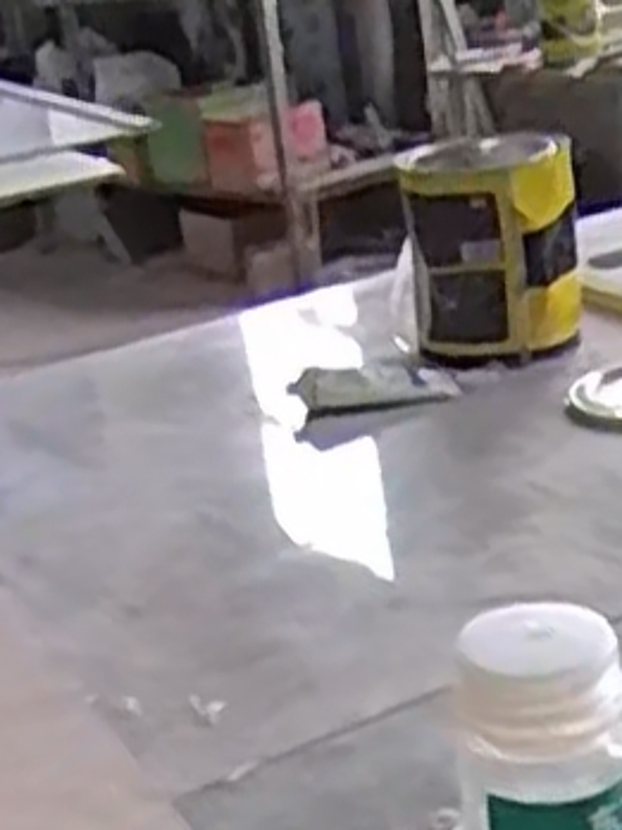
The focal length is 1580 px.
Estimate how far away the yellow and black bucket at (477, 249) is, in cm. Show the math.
Opposite edges: (484, 135), (484, 363)
Actual size ≈ 20.1 cm
Size in the image = 363 - 135 = 228 px
Depth = focal length × actual size / size in the image = 1580 × 20.1 / 228 = 139.3 cm
